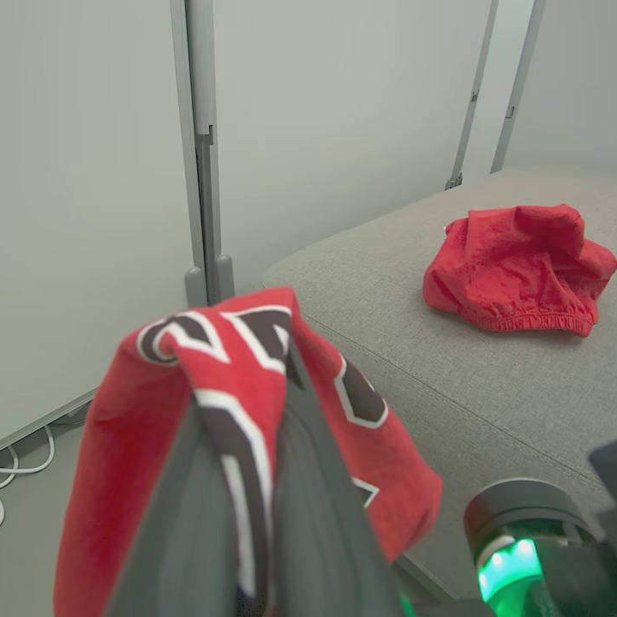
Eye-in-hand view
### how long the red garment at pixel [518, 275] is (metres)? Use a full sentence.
In the real world, the longest dimension of the red garment at pixel [518, 275] is about 0.183 metres.

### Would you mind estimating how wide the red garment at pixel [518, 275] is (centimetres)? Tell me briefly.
The red garment at pixel [518, 275] measures 12.3 centimetres across.

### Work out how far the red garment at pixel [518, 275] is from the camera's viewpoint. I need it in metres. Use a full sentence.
From the viewpoint of this photo, the red garment at pixel [518, 275] is 0.428 metres away.

